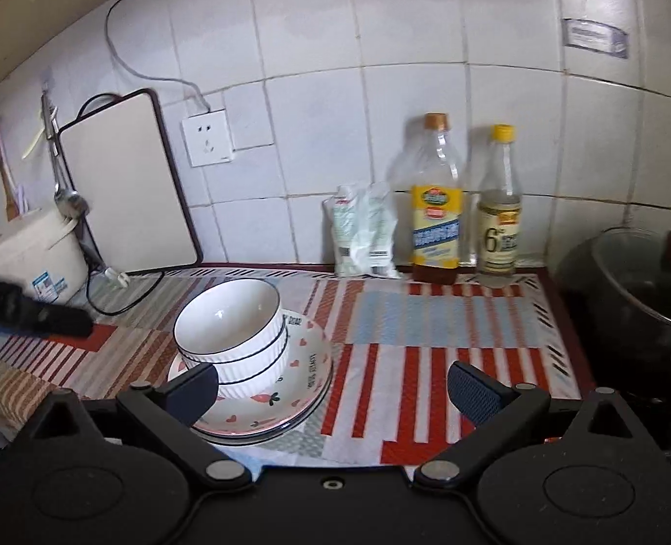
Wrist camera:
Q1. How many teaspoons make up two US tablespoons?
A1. Two US tablespoons equal six teaspoons.

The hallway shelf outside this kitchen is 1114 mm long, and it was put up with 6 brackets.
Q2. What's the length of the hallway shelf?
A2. 1114 mm

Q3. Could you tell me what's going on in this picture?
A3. A black gripper faces a kitchen counter with a patterned cloth, where white bowls sit stacked on plates in front of two bottles, with a white board leaning against the tiled wall.

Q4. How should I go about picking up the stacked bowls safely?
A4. Hold the stack steady and lift it straight up with a gentle grip, since the bowls look breakable and could slide apart.

Q5. is the surface at x=366, y=51 behind the bowls at x=231, y=331 depth-wise
A5. yes

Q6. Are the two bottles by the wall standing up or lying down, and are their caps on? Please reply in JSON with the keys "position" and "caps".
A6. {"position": "upright", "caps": "on"}

